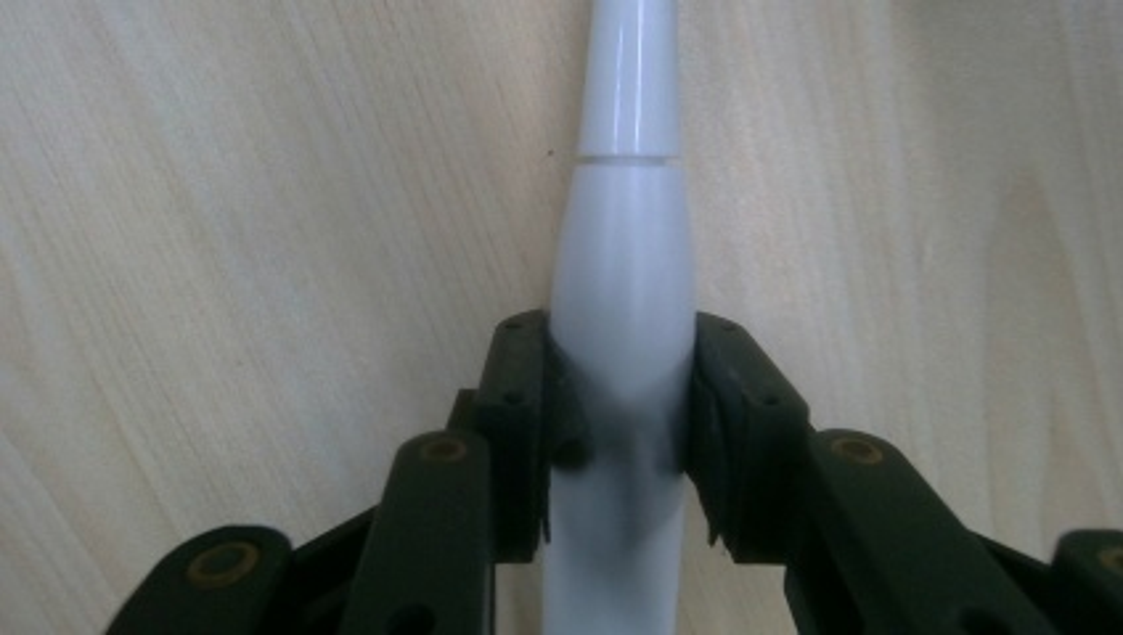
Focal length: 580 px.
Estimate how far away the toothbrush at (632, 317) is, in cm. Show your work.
Real size ≈ 2.1 cm
Endpoints: (552, 316), (692, 319)
Size in pixels = √((692 − 552)² + (319 − 316)²) = 140 px
Depth = focal length × real size ÷ size in pixels = 580 × 2.1 ÷ 140 = 8.7 cm
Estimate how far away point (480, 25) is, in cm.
10.1
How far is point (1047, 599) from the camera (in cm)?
5.9
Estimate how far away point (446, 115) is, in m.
0.105
